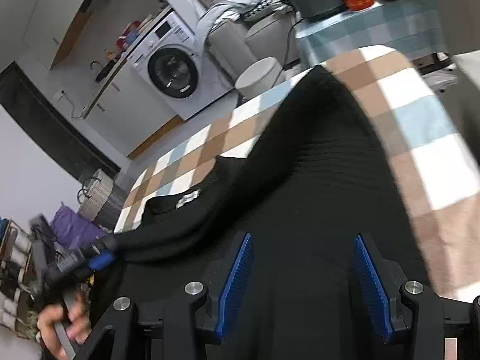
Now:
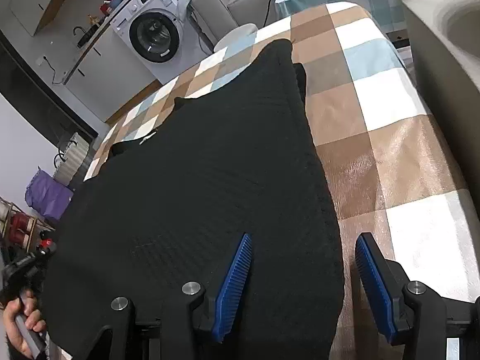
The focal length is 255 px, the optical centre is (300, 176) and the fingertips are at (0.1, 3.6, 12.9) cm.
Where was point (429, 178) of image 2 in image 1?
out of view
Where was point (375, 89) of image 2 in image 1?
[435, 160]
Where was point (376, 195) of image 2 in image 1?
[447, 278]
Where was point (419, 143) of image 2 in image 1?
out of view
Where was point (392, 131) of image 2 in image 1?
[456, 211]
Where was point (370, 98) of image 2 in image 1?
[431, 172]
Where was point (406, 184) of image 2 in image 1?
[474, 265]
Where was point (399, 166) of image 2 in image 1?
[467, 249]
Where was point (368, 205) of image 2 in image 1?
[440, 287]
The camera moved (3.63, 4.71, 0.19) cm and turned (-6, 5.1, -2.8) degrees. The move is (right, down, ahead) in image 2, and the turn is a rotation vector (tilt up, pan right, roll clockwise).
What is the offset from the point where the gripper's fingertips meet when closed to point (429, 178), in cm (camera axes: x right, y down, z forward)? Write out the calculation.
Same point in image 1: out of view, so can't triangulate
Estimated depth: about 14.6 cm
Right of the camera: about 8.1 cm
Down from the camera: about 0.1 cm
Offset = (right, down, depth) - fingertips = (8.1, 0.1, 14.6) - (0.1, 3.6, 12.9) = (8.0, -3.5, 1.7) cm
Would closing now pinch that exact spot? no
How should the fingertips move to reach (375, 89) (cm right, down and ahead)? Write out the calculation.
Same point in image 1: (435, 160)
Lens distortion: too large to triangulate
Estimated depth: about 20.8 cm
Right of the camera: about 6.6 cm
Down from the camera: about -7.7 cm
Offset = (right, down, depth) - fingertips = (6.6, -7.7, 20.8) - (0.1, 3.6, 12.9) = (6.5, -11.3, 7.9) cm
Would closing now pinch that exact spot? no
